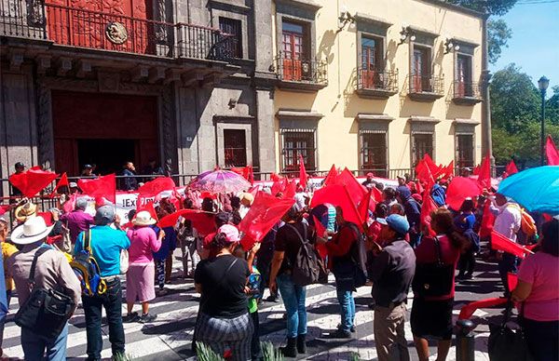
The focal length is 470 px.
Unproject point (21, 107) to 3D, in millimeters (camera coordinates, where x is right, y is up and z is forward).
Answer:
(-6462, 1834, 11719)

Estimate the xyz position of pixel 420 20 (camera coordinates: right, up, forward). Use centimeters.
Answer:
(641, 725, 2120)

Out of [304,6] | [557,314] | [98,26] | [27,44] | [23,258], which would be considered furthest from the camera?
[304,6]

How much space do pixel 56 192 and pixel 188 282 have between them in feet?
16.8

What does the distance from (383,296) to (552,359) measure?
1313 mm

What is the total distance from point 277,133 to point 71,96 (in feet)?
22.0

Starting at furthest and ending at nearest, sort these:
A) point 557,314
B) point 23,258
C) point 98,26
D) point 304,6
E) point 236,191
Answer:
1. point 304,6
2. point 98,26
3. point 236,191
4. point 23,258
5. point 557,314

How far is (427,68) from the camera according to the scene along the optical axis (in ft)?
72.1

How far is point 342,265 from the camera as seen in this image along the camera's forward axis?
5.28 metres

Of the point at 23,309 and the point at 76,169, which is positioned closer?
the point at 23,309

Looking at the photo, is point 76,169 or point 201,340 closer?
point 201,340

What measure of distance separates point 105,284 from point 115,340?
2.01ft

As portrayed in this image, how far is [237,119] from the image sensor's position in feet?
51.1

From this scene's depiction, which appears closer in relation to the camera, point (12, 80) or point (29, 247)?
point (29, 247)

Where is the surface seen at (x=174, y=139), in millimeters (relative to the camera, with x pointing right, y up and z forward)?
(-3218, 1273, 14344)

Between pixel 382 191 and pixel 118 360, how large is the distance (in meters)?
5.92

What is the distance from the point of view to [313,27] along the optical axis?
56.6 ft

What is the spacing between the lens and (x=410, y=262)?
4117 millimetres

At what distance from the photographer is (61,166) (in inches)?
512

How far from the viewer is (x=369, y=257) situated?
631cm

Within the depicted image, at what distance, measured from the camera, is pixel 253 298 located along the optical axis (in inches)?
176

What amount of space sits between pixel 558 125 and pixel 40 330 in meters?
48.6

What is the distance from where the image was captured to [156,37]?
532 inches
